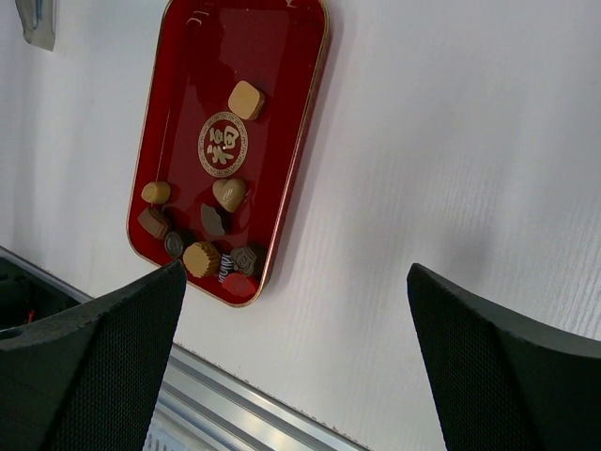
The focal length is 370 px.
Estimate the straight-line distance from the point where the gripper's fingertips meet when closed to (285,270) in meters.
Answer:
0.141

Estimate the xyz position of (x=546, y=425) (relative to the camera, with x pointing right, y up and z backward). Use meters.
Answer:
(0.045, -0.037, -0.067)

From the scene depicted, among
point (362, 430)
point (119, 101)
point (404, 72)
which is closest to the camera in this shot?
point (404, 72)

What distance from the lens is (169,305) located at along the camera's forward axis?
0.430ft

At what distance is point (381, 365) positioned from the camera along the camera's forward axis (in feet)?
0.831

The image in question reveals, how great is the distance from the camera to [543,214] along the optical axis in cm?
20.2

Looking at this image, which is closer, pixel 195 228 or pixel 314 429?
pixel 314 429

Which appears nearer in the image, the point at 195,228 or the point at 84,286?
the point at 195,228

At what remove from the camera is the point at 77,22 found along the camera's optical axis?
41.0 cm

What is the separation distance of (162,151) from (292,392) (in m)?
0.245

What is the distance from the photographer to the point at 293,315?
28.7 cm

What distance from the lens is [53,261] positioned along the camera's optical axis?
46.3 cm

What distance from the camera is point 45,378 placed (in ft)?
0.224

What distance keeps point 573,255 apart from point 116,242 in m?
0.399

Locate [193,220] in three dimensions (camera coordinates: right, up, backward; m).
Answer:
(-0.098, 0.004, -0.333)

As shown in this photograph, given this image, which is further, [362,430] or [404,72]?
[362,430]

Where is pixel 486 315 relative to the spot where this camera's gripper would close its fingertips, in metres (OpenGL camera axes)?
(0.049, -0.004, 0.059)

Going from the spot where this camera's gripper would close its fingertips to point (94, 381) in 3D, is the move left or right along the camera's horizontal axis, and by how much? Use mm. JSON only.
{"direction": "left", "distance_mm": 45}

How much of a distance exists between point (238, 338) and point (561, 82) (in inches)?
11.33

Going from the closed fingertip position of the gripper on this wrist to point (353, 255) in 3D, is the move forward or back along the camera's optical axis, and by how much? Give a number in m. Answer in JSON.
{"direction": "forward", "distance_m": 0.110}

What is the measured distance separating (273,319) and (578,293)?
20.3 centimetres

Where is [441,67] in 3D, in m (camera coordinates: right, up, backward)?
(0.086, 0.097, -0.224)

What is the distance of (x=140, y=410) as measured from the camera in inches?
4.29

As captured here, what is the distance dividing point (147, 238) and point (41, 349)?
0.296 meters

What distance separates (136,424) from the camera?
10.6 cm

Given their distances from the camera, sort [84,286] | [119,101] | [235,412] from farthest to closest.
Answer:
[84,286] > [119,101] > [235,412]

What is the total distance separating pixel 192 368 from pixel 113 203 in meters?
0.195
